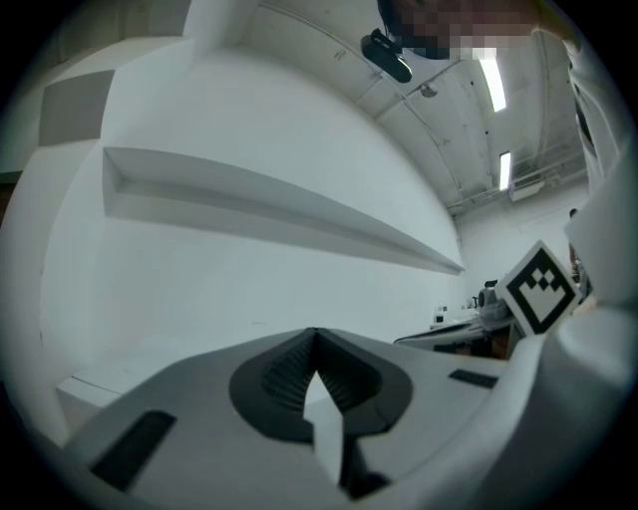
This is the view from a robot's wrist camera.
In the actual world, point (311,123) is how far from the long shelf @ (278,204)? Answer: About 46.4 cm.
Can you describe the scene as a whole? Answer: A wide-angle view from a gripper shows its pale body and dark ribbed fingertips in front of a large white wall with a long recess in it. On the right, a card with a black and white pattern stands out near some desks and office items. Lit strips hang on the white ceiling above, and part of the top of the image is pixelated.
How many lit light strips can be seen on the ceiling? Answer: Two light strips.
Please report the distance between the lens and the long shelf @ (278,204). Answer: I'd say 56.7 cm.
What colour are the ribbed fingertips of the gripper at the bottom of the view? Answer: The ribbed fingertips are black.
